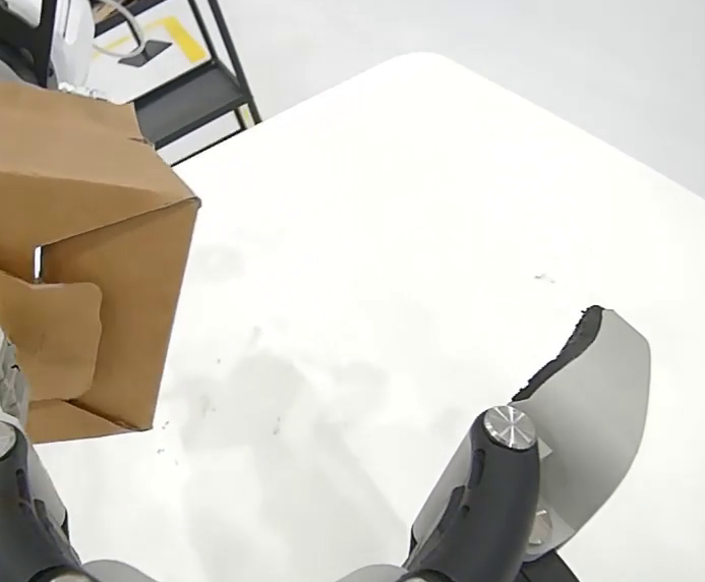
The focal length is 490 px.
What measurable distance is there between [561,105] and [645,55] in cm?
35.0

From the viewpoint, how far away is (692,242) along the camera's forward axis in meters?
0.378

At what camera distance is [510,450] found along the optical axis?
0.077 meters

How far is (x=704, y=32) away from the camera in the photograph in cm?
169.3

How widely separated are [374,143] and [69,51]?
1.056 ft

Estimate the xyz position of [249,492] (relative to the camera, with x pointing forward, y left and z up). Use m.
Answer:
(0.320, 0.073, -0.138)

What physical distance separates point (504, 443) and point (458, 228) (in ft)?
1.203

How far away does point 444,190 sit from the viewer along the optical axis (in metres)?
0.464

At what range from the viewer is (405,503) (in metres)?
0.302

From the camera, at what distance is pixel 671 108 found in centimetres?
151.0

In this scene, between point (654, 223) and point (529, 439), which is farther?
point (654, 223)

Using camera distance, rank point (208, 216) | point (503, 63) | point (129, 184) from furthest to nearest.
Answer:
point (503, 63) → point (208, 216) → point (129, 184)

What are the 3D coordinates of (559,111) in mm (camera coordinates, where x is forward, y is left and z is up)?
(1603, -613, 538)

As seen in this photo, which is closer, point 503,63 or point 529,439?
point 529,439

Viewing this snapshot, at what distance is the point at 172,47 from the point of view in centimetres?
235.7

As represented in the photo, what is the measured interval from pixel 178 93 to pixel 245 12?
66.48 inches

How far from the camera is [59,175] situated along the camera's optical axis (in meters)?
0.111

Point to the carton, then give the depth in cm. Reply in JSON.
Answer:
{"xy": [49, 233], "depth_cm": 11.3}
